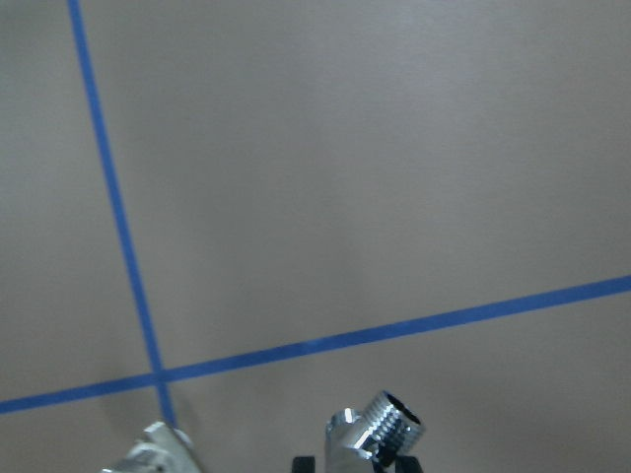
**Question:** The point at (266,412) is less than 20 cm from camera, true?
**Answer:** no

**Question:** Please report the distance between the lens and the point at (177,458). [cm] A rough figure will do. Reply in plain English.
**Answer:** About 30 cm.

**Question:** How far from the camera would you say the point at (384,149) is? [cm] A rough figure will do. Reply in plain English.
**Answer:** Around 32 cm.

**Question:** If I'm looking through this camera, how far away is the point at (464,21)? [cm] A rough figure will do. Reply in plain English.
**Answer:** Its depth is about 32 cm.

